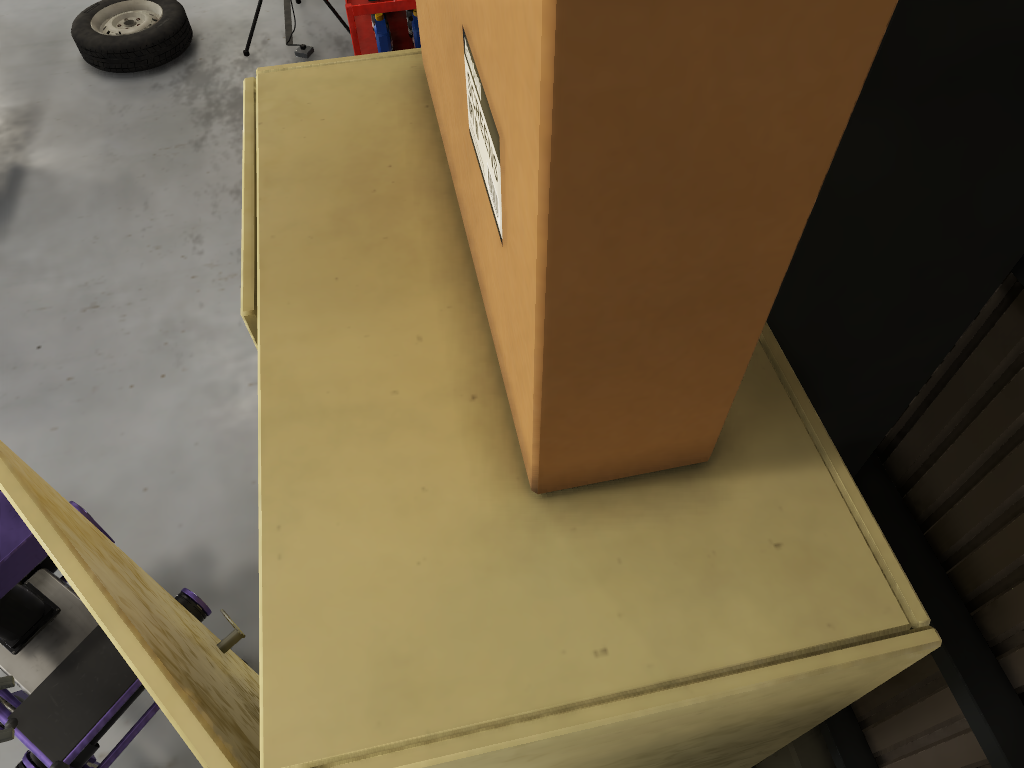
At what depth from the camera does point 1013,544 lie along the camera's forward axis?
3.642 ft

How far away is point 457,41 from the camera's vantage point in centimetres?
50.5

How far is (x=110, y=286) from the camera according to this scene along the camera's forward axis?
10.003ft

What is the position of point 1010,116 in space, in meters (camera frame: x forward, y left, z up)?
(0.704, -0.482, 0.259)

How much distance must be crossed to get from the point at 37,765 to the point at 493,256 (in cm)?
166.7

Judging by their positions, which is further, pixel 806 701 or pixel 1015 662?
pixel 1015 662

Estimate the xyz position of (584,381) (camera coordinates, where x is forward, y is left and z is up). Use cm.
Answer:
(43.2, -4.3, 0.1)

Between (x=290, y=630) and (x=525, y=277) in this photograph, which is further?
(x=290, y=630)

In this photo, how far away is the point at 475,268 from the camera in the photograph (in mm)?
670

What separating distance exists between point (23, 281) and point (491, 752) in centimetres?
339.5

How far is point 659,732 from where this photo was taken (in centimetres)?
51.7

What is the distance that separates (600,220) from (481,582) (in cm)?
27.8

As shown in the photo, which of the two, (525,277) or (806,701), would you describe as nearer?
(525,277)

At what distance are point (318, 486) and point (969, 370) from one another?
1.048 metres

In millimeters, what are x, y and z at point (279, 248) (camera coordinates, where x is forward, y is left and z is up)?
(698, 223, 130)

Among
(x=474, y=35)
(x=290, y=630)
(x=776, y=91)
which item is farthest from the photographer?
(x=290, y=630)

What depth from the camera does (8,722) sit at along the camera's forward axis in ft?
4.976

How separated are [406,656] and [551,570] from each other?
0.368 ft

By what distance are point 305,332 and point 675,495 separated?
34.1 centimetres

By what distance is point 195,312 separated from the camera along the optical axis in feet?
9.704

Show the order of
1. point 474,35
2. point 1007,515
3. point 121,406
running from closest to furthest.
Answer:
point 474,35, point 1007,515, point 121,406

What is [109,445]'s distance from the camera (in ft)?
8.494

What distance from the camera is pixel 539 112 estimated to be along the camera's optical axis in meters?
0.285
